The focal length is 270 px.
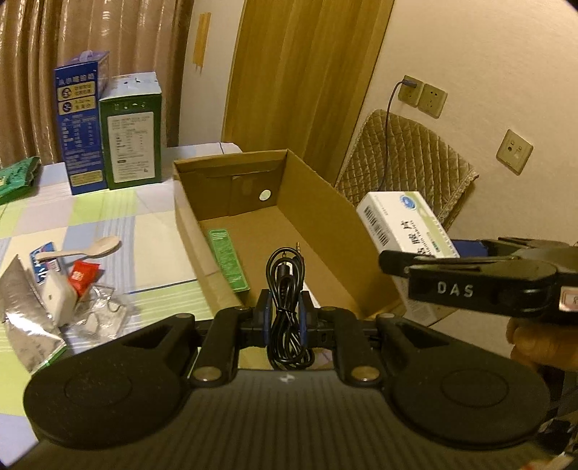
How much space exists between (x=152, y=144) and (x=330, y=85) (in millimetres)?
590

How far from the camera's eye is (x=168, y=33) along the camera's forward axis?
3.134 ft

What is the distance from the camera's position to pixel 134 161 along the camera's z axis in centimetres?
47.2

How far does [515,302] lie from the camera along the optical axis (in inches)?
3.60

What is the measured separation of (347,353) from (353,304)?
0.357m

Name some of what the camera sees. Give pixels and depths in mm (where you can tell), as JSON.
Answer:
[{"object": "coiled black audio cable", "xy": [287, 285]}, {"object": "silver foil pouch", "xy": [21, 336]}, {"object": "checked tablecloth", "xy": [144, 224], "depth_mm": 438}, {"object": "open cardboard box", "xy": [325, 202], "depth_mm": 426}, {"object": "white spoon", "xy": [90, 249], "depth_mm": 360}, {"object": "red sachet", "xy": [81, 280], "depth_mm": 298}]

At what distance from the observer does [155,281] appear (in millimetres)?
360

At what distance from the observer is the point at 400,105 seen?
0.759 m

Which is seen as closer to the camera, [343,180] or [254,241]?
[254,241]

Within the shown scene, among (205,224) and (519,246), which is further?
(205,224)

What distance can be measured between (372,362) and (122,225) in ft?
1.590

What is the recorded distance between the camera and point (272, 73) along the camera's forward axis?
2.164 feet

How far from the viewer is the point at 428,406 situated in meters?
0.044

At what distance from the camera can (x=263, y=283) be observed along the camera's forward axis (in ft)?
1.327

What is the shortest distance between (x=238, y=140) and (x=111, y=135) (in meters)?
0.407

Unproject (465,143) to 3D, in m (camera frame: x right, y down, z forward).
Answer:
(0.491, -0.245, 0.604)

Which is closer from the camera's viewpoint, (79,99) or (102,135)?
(79,99)

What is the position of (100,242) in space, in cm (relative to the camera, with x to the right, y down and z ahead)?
(-32.0, 1.9, 37.6)
